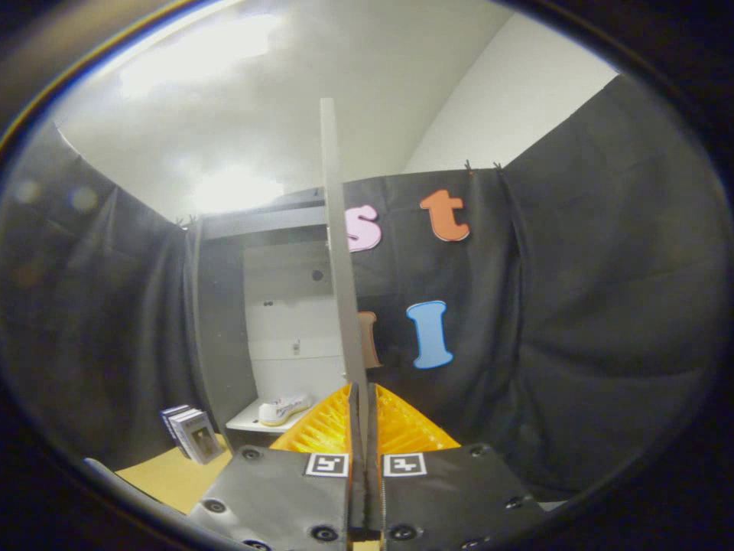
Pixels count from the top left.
Prompt: Report the point-to-point distance between the surface at (x=468, y=156) and the surface at (x=257, y=251). (in cm) Tell me briefly.
Response: The real-world distance between the surface at (x=468, y=156) and the surface at (x=257, y=251) is approximately 130.4cm.

Prompt: i need the depth for the surface at (x=517, y=210)
(in cm) Tell me briefly.
Response: The distance from the camera to the surface at (x=517, y=210) is 88.7cm.

Prompt: Estimate, in the real 3D scene, the distance from the surface at (x=554, y=175) to the surface at (x=430, y=359). (in cm) Tell me briefly.
Response: The segment joining the surface at (x=554, y=175) and the surface at (x=430, y=359) has a length of 94.9cm.

